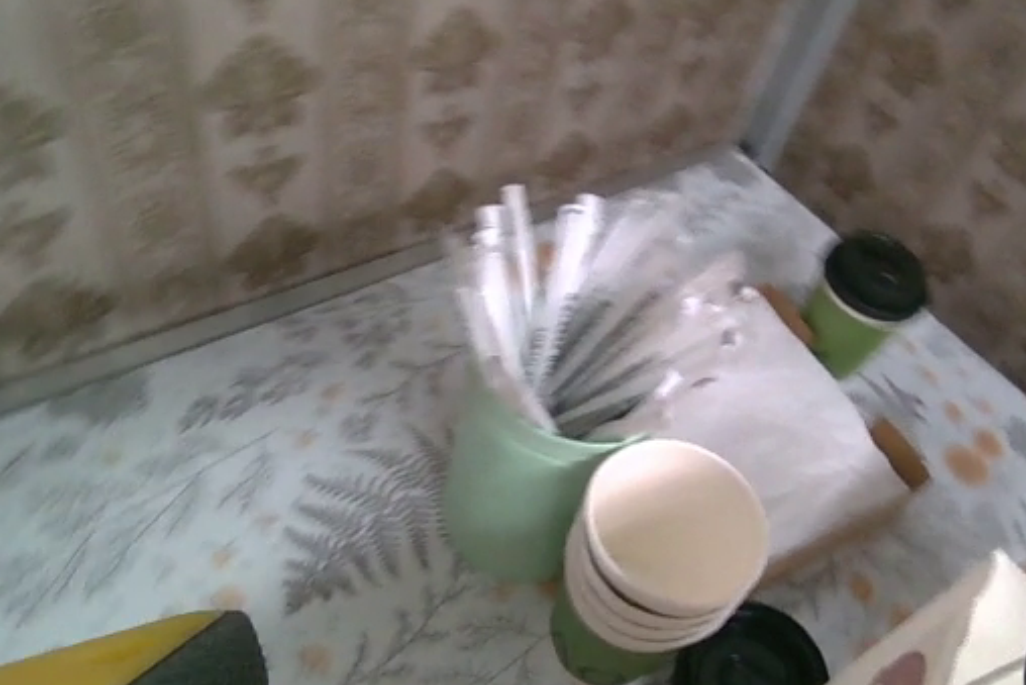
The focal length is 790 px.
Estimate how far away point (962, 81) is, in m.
0.745
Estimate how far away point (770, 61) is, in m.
0.860
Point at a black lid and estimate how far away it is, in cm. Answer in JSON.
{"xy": [740, 679], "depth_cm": 46.8}
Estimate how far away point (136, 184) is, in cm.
46.5
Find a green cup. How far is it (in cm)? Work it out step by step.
Location: (871, 289)
Edge pixels: (814, 335), (908, 250)
Apparent span = sqrt((908 - 814)^2 + (335 - 250)^2) = 127 px
Real span: about 9.9 cm
Distance from the camera = focal length * real span / apparent span = 790 * 9.9 / 127 = 61.6 cm
